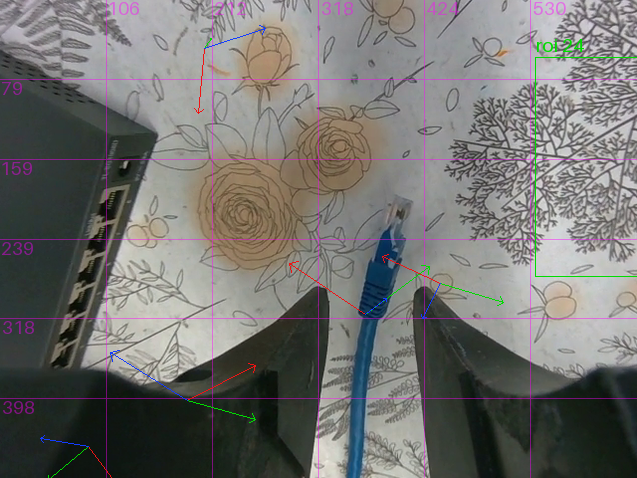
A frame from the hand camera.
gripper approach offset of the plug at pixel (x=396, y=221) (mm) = 20
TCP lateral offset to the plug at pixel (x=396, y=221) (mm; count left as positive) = -9
